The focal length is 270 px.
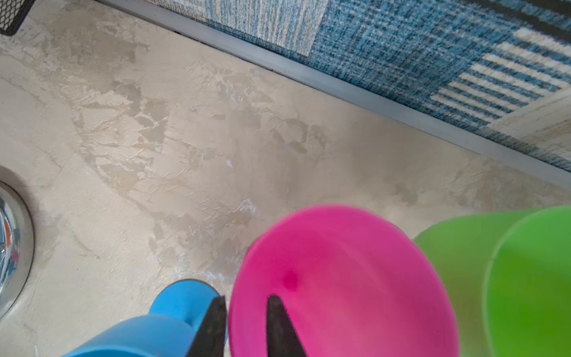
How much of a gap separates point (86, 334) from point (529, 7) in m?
0.429

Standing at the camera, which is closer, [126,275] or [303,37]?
[126,275]

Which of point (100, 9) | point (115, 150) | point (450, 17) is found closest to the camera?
point (450, 17)

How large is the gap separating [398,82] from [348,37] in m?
0.078

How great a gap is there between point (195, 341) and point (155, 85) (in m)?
0.275

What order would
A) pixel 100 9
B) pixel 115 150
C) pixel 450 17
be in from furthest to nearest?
pixel 100 9, pixel 115 150, pixel 450 17

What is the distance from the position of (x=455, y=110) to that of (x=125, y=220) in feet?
1.211

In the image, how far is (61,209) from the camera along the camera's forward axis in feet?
0.795

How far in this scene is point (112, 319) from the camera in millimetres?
236

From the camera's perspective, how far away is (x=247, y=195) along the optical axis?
0.899ft

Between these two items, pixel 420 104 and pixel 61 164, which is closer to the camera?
pixel 61 164

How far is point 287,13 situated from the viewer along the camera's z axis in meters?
0.273

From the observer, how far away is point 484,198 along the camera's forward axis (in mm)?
311

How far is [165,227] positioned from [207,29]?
22.8cm

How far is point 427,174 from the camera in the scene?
30.7 cm

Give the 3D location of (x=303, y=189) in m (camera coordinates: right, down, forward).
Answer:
(0.015, 0.010, 0.284)

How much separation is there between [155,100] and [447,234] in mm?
276

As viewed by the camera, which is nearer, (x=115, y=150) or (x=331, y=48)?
(x=115, y=150)

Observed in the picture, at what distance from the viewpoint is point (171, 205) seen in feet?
0.854

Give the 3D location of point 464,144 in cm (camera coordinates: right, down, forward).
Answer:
(19.5, -3.7, 33.3)

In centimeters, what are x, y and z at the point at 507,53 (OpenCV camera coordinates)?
(18.0, -9.8, 24.7)

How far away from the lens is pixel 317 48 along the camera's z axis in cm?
30.3

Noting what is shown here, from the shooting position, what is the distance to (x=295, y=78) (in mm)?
319
